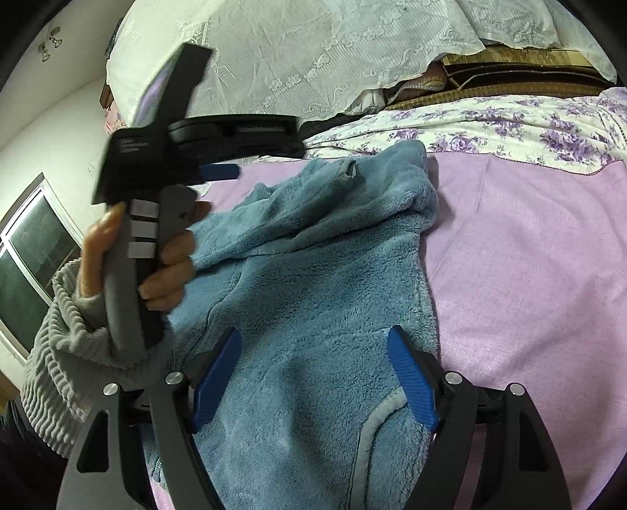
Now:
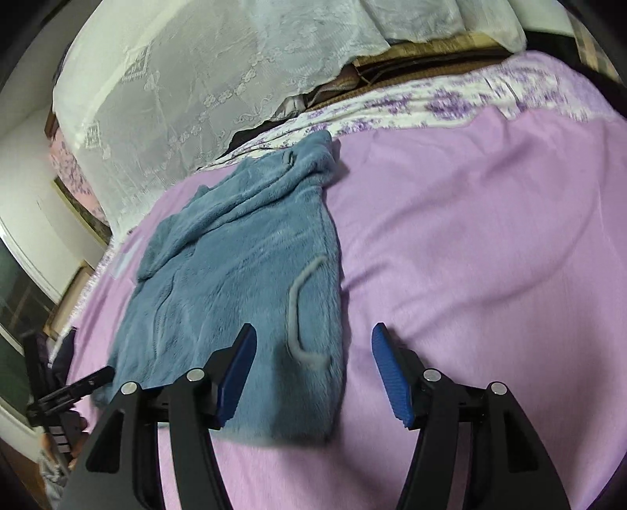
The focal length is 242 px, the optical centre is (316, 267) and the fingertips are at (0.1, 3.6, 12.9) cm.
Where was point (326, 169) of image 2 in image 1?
[427, 209]
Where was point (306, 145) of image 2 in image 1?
[393, 159]
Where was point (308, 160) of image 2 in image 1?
[403, 193]
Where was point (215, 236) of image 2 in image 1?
[269, 265]
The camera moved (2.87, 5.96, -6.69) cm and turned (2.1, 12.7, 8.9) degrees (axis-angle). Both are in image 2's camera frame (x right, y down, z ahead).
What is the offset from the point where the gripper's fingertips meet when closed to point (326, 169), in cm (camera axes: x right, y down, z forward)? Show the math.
Same point in image 1: (427, 209)
Lens distortion: small
With the camera's turn undone = (427, 209) rotated by (-2.1, -12.7, -8.9) degrees = (358, 211)
Shift in y = 211 − 169 = 42 px
Pixels from centre = 211 − 267 = -56 px
Depth = (focal length × move down − pixels from centre × move ahead) / shift = (242 × 5.96 − (-56) × (-6.69)) / 42 = (1442.32 − 374.64) / 42 = 1067.68 / 42 = 25.4 cm
Right of the camera ≈ 1.2 cm
Down from the camera ≈ -10.9 cm
Offset = (right, down, depth) − fingertips = (1.2, -10.9, 25.4) − (0.1, 3.6, 12.9) = (1.1, -14.5, 12.5) cm
If I closed now, would that point be between the fingertips? no
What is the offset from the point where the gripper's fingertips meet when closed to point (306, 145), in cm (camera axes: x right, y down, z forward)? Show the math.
Same point in image 1: (393, 159)
Lens distortion: too large to triangulate
Depth by eye ≈ 30.1 cm
Right of the camera ≈ -1.3 cm
Down from the camera ≈ -16.6 cm
Offset = (right, down, depth) − fingertips = (-1.3, -16.6, 30.1) − (0.1, 3.6, 12.9) = (-1.4, -20.2, 17.2) cm
If I closed now, would that point be between the fingertips? no
